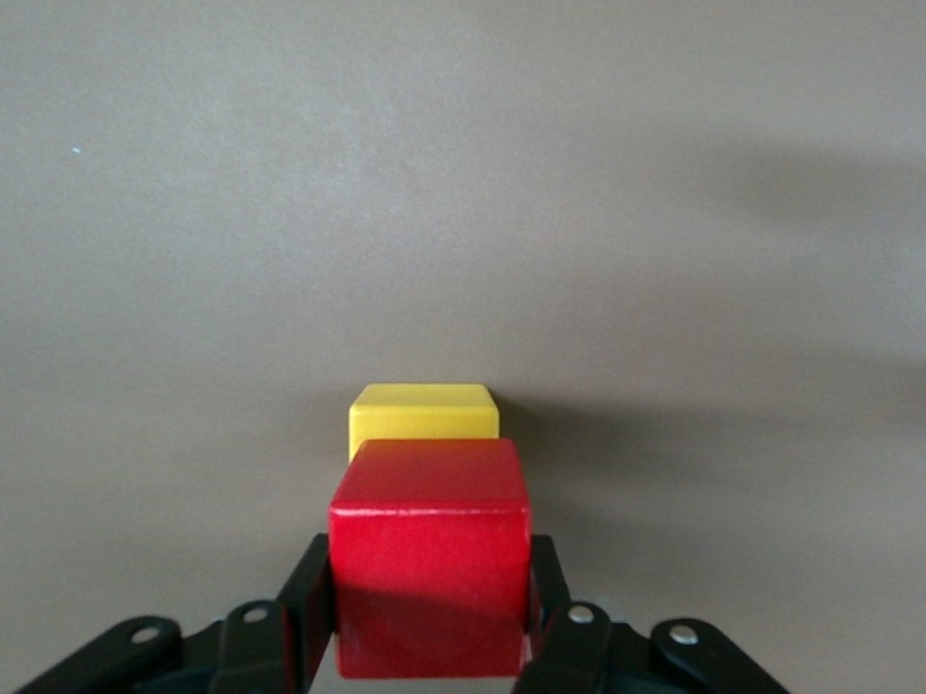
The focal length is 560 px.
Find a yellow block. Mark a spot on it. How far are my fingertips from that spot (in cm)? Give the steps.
Where the fingertips would meet: pixel (432, 565), depth ≈ 16.4 cm
Yellow block: pixel (421, 420), depth ≈ 18.5 cm
Forward = object depth - fingertip depth = 18.5 - 16.4 = 2.1 cm
Right of the fingertips ≈ -0.5 cm
Down from the fingertips ≈ -4.0 cm
Straight-line distance = sqrt(forward^2 + right^2 + down^2) = sqrt(2.1^2 + (-0.5)^2 + (-4.0)^2) = 4.5 cm
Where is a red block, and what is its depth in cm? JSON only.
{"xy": [428, 576], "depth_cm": 13.8}
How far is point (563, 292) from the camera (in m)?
0.231
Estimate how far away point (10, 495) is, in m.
0.230
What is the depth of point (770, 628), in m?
0.252
